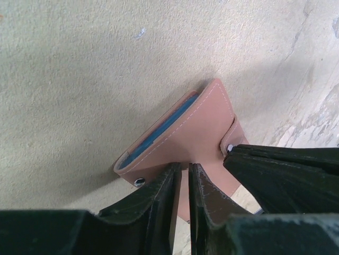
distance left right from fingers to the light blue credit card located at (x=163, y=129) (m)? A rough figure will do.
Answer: My estimate is 0.01 metres to the left.
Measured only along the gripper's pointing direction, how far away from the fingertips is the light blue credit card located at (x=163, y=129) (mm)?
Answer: About 10 millimetres, forward only.
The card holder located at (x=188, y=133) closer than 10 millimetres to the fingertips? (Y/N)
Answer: N
